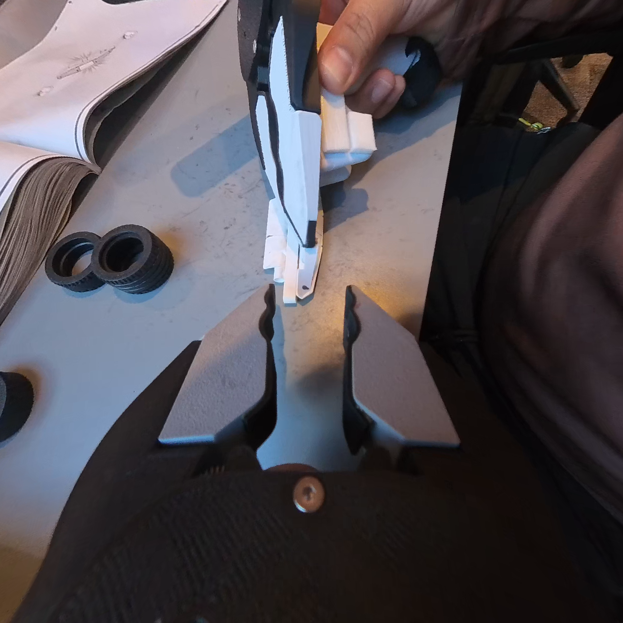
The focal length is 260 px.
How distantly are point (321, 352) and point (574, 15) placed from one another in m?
0.298

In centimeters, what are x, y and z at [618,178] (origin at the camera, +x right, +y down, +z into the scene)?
(18.2, -7.9, 15.5)

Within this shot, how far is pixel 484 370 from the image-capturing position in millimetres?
245

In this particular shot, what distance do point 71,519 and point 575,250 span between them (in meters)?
0.253

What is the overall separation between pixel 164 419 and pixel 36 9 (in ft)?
1.885

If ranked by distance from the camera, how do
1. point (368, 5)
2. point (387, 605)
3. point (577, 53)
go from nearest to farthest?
point (387, 605)
point (368, 5)
point (577, 53)

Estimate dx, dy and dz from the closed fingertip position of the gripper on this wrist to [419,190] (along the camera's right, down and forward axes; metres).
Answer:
(0.077, -0.071, 0.033)

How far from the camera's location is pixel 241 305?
11.2cm

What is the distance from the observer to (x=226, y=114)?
0.761ft

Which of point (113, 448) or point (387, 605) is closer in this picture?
point (387, 605)

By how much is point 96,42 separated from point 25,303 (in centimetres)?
30.4

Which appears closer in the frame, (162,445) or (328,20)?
(162,445)

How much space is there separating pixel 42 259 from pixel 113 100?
0.483 ft

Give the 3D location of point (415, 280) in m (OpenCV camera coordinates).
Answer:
(0.066, -0.019, 0.165)

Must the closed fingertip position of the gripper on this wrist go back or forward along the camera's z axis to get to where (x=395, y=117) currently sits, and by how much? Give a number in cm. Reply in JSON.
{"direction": "forward", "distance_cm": 5.7}

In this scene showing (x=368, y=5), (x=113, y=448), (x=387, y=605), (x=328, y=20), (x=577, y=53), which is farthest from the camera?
(x=577, y=53)

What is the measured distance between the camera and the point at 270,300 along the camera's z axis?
0.402 feet

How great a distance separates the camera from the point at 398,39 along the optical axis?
163mm

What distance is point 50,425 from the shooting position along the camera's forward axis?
0.523ft

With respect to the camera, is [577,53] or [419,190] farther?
[577,53]

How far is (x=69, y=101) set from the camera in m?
0.226

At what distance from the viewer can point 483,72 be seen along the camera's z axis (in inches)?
24.95

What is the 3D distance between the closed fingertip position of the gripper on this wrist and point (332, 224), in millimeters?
58

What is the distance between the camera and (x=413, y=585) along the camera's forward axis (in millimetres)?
40

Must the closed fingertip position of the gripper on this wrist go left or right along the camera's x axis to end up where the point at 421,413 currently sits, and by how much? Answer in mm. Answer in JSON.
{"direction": "right", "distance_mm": 29}

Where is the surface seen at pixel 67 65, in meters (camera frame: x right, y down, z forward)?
(-0.250, -0.253, 0.268)

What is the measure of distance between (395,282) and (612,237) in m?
0.118
